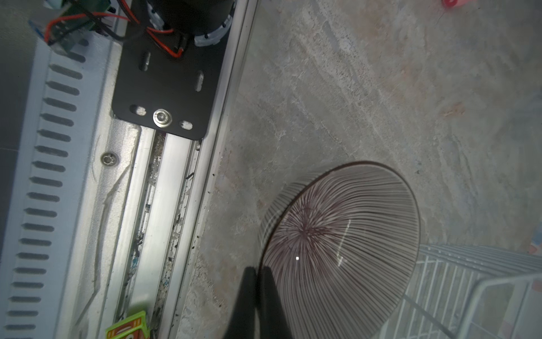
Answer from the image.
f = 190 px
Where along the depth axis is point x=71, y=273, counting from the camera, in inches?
6.1 inches.
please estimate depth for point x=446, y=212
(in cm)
30.3 centimeters.
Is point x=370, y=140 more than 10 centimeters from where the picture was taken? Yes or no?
Yes.
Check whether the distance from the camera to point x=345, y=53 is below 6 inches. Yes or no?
No.
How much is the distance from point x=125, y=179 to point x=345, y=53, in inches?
9.6 inches.
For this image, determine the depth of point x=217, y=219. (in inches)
7.4 inches.
